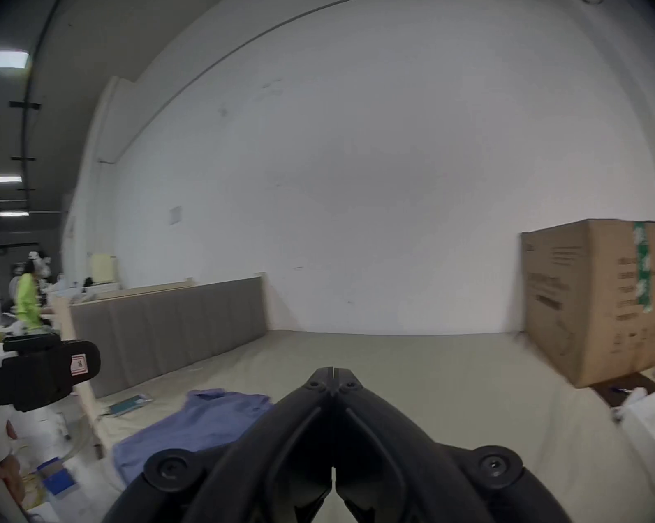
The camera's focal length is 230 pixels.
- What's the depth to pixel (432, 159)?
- 1082mm.
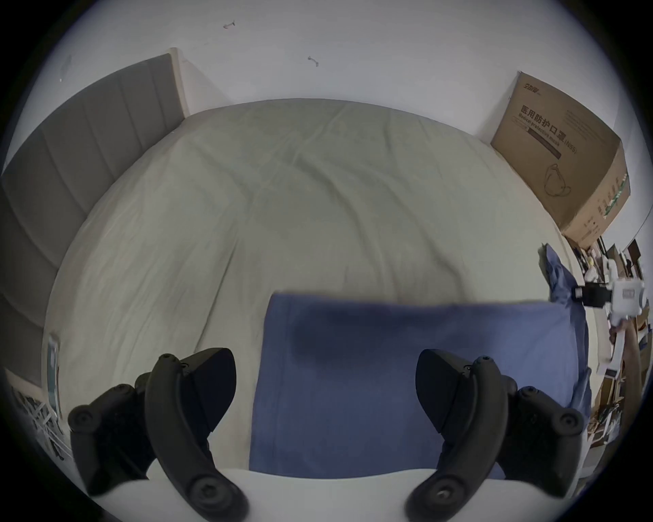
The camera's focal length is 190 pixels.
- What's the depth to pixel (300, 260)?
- 191mm.
